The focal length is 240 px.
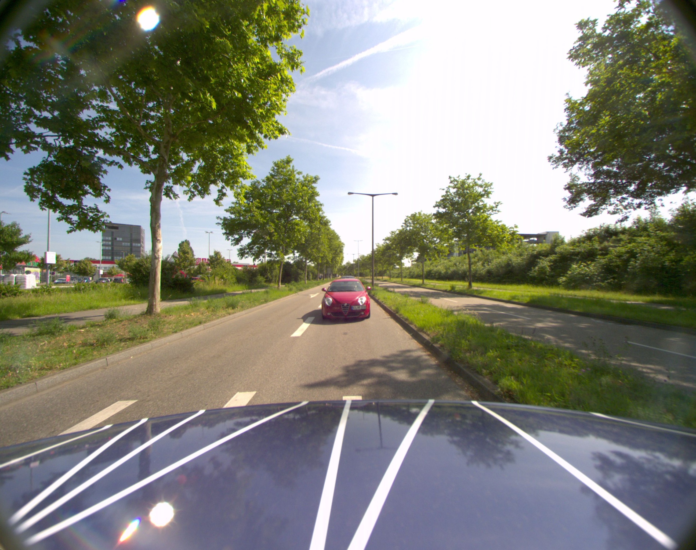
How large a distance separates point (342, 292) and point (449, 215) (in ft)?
55.7

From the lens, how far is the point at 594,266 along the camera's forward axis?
24.7 metres

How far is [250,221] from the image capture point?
18.7m

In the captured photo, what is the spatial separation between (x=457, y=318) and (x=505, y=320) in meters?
2.73

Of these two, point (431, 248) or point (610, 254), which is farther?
point (431, 248)

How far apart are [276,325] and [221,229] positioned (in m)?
13.8

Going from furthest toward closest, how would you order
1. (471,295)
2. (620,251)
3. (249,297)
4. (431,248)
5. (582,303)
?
(431,248)
(620,251)
(471,295)
(249,297)
(582,303)

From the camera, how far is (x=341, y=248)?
51.8 metres

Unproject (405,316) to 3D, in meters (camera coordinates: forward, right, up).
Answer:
(8.13, 1.87, -1.28)

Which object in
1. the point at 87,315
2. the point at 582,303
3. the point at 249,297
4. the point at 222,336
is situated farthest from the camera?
the point at 249,297

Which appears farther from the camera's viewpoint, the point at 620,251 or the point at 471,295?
the point at 620,251

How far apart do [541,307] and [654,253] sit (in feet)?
49.2

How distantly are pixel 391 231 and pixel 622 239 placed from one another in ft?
116

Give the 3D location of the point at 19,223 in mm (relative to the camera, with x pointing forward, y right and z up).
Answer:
(25789, -34798, 5766)

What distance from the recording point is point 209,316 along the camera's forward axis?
9691 millimetres

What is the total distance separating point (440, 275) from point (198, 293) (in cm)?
5125

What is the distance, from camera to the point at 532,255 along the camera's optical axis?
32.2m

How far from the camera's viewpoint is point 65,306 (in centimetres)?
1150

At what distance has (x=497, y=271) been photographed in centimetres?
3554

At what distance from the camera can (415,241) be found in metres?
35.6

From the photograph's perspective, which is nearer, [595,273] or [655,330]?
[655,330]

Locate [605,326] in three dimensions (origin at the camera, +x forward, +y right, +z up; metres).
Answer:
(8.70, 9.12, -1.74)

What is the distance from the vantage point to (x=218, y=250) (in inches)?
1591
